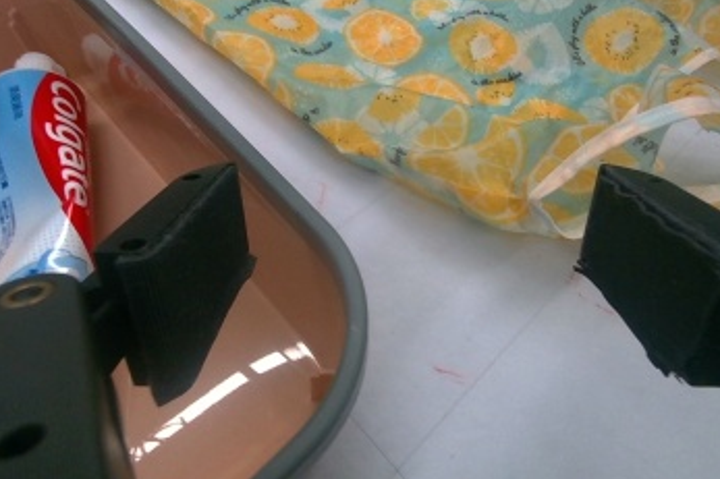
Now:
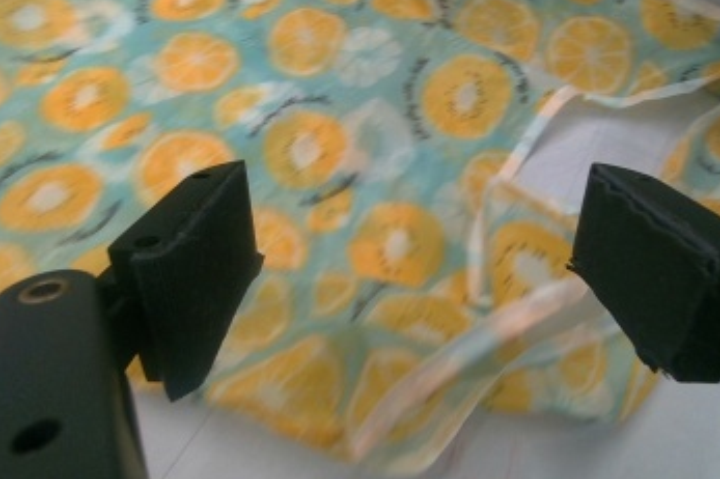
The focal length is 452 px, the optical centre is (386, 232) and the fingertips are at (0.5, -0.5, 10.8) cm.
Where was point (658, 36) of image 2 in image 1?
out of view
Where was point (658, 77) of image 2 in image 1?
out of view
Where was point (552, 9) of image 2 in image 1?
out of view
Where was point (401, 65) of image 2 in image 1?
[574, 4]
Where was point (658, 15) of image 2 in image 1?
out of view
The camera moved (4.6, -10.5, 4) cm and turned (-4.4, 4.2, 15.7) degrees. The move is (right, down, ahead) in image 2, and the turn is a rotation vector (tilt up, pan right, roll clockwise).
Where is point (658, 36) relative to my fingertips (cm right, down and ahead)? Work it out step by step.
Match in image 1: out of view, so can't triangulate
Depth by eye ≈ 25.3 cm
Right of the camera ≈ 15.4 cm
Down from the camera ≈ -11.1 cm
From the fingertips = (right, down, depth) - fingertips = (15.4, -11.1, 25.3) - (0.5, -0.5, 10.8) = (14.9, -10.6, 14.5) cm
Is that point where the fingertips would close? no
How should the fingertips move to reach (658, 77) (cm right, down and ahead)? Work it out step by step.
Match in image 1: out of view, so can't triangulate
Depth by eye ≈ 25.2 cm
Right of the camera ≈ 15.4 cm
Down from the camera ≈ -8.7 cm
From the fingertips = (right, down, depth) - fingertips = (15.4, -8.7, 25.2) - (0.5, -0.5, 10.8) = (14.9, -8.2, 14.4) cm
Is that point where the fingertips would close? no
